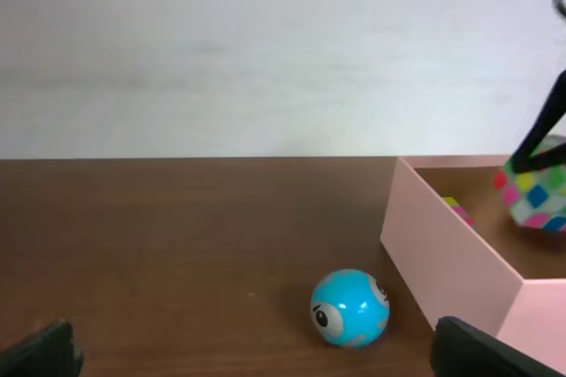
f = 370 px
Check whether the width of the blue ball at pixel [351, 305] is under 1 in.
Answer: nope
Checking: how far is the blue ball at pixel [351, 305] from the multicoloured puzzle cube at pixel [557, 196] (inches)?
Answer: Roughly 7.0 in.
